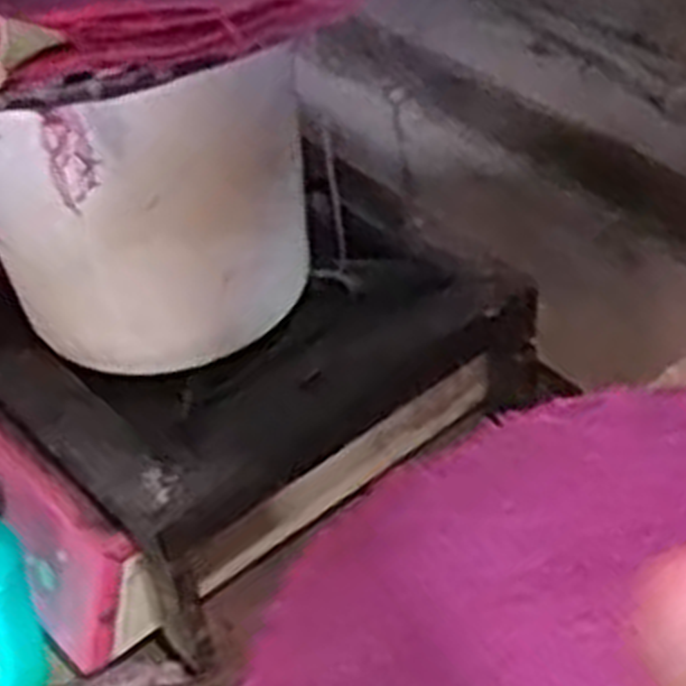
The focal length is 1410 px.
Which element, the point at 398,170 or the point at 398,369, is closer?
the point at 398,369

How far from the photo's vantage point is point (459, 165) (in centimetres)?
127.0

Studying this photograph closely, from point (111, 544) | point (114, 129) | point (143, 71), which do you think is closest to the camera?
point (143, 71)

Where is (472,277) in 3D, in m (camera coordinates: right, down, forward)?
(0.084, -0.043, 0.919)

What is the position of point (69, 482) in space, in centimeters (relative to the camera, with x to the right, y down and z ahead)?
(-17.3, 8.9, 88.9)

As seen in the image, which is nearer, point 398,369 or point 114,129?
point 114,129

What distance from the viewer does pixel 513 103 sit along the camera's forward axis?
1195 millimetres

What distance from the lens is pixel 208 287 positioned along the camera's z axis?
84.1 centimetres

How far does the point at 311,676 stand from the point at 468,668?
72mm

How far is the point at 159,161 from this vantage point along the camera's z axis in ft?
2.537

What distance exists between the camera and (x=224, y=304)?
85.4cm

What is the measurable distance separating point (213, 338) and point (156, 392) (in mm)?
55

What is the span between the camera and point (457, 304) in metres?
0.915

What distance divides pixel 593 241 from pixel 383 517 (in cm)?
53.9

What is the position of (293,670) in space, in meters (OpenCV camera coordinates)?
(-0.023, 0.150, 0.638)

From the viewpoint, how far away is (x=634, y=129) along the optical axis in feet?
3.661

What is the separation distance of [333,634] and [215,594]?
29.7 cm

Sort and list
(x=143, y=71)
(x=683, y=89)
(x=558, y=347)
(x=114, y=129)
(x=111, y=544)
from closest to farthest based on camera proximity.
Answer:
1. (x=143, y=71)
2. (x=114, y=129)
3. (x=111, y=544)
4. (x=683, y=89)
5. (x=558, y=347)

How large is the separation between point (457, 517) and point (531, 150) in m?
0.566

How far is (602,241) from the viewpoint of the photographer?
117.8cm

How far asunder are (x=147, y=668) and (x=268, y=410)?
18.7cm

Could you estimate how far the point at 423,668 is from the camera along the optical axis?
2.106 ft
